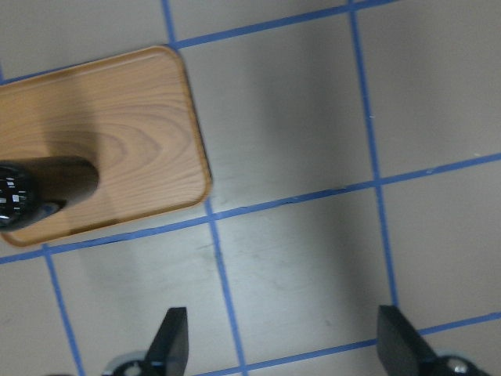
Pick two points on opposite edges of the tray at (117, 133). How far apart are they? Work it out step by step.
Real size ≈ 22.3 cm
Edge pixels: (73, 67), (111, 225)
Apparent size = √((111 - 73)² + (225 - 67)²) = 163 px
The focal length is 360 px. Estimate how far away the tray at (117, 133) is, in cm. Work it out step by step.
Depth = focal length × real size / apparent size = 360 × 22.3 / 163 = 49.3 cm
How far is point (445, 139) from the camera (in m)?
0.52
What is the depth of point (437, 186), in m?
0.52
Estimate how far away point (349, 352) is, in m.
0.55
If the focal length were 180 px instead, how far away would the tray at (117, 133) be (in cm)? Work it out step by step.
Depth = focal length × real size / apparent size = 180 × 22.3 / 163 = 24.6 cm
